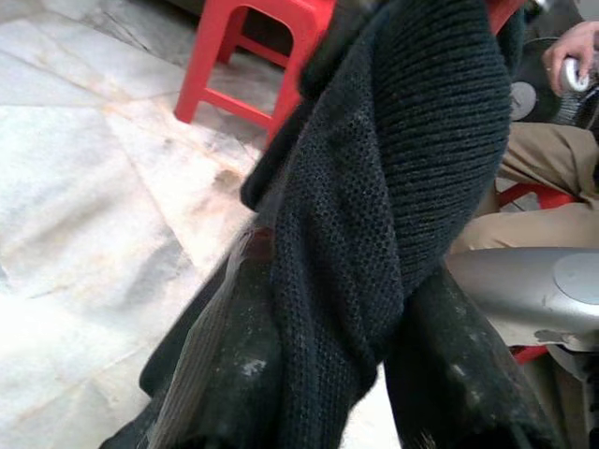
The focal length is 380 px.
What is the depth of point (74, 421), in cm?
62.6
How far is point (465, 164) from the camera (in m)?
0.060
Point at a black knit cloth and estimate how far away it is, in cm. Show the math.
Position in the image: (400, 147)
Edges: (286, 169), (440, 259)
Apparent span = √((440 - 286)² + (259 - 169)²) = 178 px
True span ≈ 3.0 cm
Depth = focal length · true span / apparent span = 380 · 3.0 / 178 = 6.4 cm
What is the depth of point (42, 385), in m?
0.633
